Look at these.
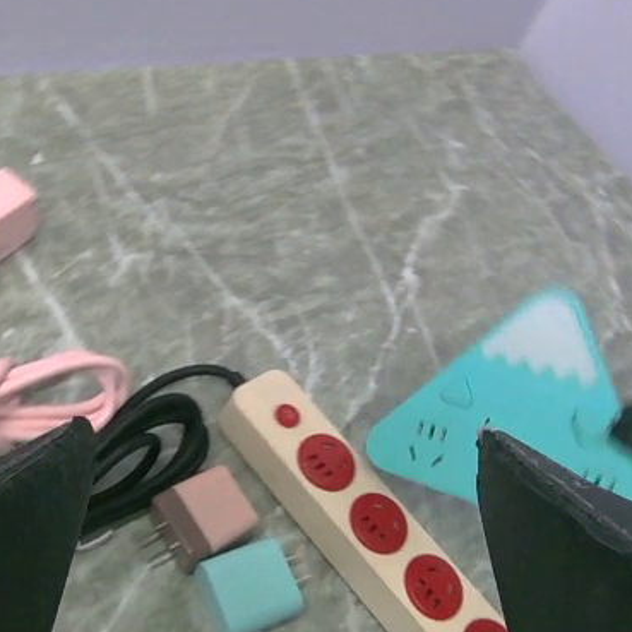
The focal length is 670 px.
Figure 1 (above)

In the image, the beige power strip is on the right.
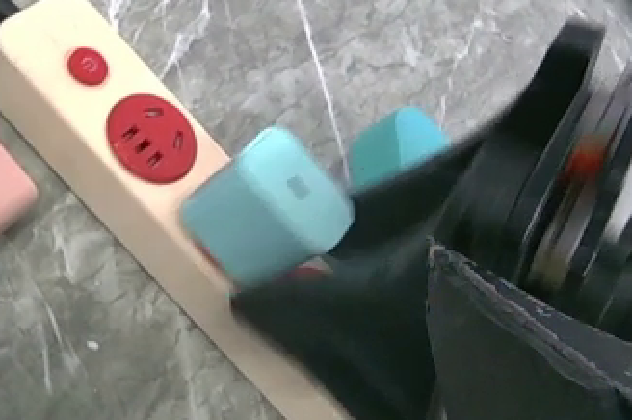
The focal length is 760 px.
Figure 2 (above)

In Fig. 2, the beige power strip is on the left.
